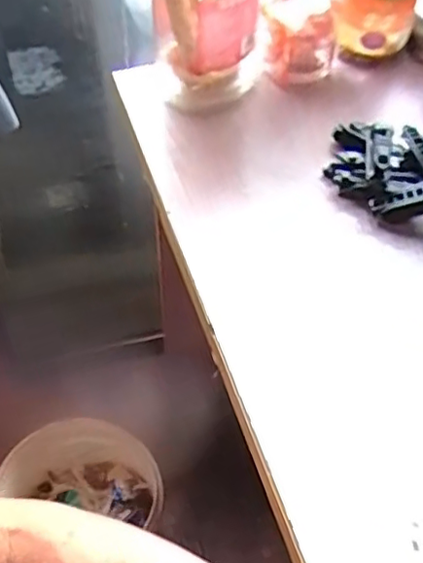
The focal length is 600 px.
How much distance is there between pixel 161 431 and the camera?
4.448 ft

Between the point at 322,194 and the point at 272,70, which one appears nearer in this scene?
the point at 322,194

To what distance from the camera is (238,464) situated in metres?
1.302

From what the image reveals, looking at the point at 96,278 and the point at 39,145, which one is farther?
the point at 96,278

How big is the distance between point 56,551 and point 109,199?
1.148 meters

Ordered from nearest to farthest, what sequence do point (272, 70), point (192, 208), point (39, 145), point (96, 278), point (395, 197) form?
point (395, 197) < point (192, 208) < point (272, 70) < point (39, 145) < point (96, 278)

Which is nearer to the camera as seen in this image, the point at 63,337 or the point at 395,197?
the point at 395,197

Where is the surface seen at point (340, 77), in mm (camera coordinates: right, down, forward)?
(135, -210, 679)

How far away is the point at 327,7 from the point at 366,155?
0.208m

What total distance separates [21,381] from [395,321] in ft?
3.447

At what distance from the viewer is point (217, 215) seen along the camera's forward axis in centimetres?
59.2

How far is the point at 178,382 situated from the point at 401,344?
925mm

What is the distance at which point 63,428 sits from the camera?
108.4 centimetres

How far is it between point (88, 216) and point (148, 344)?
0.348 metres

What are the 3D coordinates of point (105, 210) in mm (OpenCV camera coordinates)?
(-247, -158, 1434)

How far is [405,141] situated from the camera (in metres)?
0.582

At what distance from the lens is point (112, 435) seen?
1096mm

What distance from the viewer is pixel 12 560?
0.292m

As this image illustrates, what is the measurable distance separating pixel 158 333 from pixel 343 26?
2.576ft

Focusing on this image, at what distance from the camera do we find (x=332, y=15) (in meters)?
0.653

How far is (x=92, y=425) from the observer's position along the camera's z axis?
3.583ft

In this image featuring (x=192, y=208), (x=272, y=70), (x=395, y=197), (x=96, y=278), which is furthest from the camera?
(x=96, y=278)

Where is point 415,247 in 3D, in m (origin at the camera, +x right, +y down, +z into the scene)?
(0.173, -0.027, 0.524)
